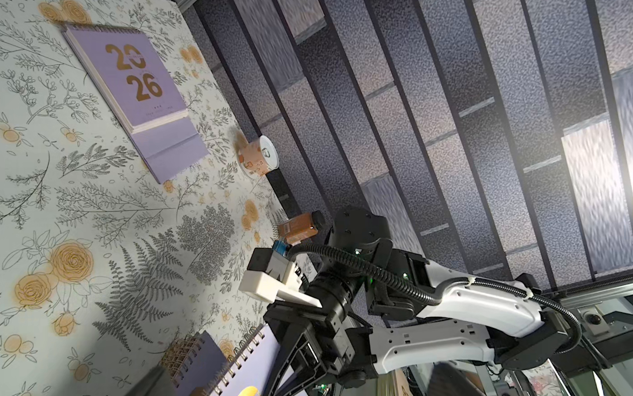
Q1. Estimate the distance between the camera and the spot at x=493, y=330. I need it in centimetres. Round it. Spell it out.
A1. Fifty centimetres.

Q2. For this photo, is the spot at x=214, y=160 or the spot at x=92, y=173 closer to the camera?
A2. The spot at x=92, y=173.

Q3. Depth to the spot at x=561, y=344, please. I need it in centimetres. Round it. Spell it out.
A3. Forty-six centimetres.

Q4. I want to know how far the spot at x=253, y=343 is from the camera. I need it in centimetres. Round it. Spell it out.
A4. Twenty-nine centimetres.

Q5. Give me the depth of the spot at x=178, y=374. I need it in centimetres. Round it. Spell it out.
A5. Thirty centimetres.

